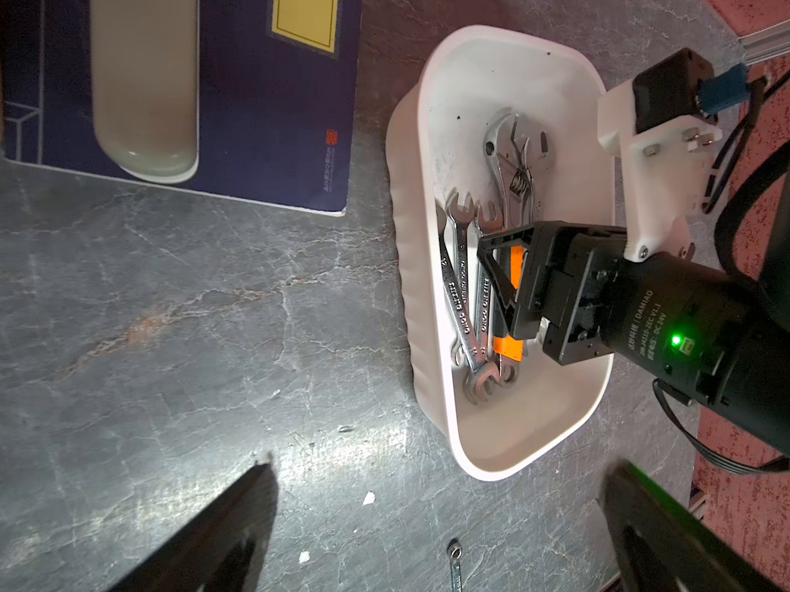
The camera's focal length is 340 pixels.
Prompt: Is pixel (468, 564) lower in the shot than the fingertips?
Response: yes

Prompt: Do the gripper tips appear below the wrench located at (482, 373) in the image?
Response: yes

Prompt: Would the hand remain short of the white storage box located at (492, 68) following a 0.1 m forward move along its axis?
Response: yes

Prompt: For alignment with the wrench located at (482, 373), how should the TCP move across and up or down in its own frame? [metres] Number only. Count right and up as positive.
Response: (+0.034, -0.091)

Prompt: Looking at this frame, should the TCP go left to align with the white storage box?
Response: no

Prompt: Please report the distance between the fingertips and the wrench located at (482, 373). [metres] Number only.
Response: 0.177

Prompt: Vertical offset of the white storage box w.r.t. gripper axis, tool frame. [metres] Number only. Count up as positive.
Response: +0.105

